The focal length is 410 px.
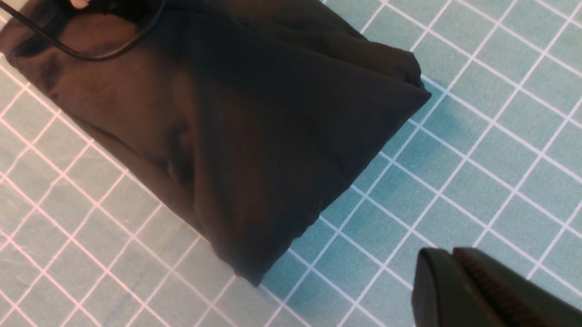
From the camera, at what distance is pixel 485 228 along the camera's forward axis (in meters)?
0.344

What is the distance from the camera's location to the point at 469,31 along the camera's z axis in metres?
0.378

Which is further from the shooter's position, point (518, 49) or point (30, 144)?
point (30, 144)

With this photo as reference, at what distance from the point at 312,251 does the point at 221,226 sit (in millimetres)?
82

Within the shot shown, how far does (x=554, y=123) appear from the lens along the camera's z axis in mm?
352

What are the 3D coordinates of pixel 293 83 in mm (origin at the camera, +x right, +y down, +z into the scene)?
(-5, -75, 352)

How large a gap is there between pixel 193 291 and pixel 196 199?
8.4 centimetres

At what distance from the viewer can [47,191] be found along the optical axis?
1.350ft

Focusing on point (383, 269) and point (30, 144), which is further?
point (30, 144)

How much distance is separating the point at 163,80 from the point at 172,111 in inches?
1.21

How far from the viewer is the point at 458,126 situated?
0.363m

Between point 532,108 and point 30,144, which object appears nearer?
point 532,108

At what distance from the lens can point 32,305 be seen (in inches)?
15.37

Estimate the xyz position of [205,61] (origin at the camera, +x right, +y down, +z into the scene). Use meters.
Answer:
(-0.084, -0.099, 0.372)

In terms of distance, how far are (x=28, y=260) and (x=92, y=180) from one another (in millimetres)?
98

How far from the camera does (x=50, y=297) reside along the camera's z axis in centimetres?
38.9

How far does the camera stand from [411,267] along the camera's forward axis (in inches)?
13.65

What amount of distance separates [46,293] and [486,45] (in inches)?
18.41

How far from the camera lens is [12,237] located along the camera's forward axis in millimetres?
408

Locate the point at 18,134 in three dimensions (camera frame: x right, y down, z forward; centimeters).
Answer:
(-29.3, -3.8, 43.2)

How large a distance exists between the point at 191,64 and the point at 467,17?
0.256 metres
